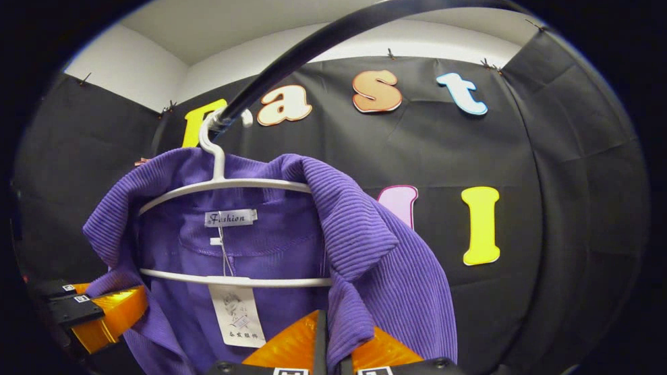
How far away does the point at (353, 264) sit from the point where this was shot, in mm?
117 millimeters

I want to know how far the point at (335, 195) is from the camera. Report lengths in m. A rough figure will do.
0.14 meters

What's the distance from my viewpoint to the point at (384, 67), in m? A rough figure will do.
0.82 meters

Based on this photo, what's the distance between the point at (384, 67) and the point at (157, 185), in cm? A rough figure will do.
99 centimeters

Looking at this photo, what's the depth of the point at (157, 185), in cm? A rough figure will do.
16 centimeters

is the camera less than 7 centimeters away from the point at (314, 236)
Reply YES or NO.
NO

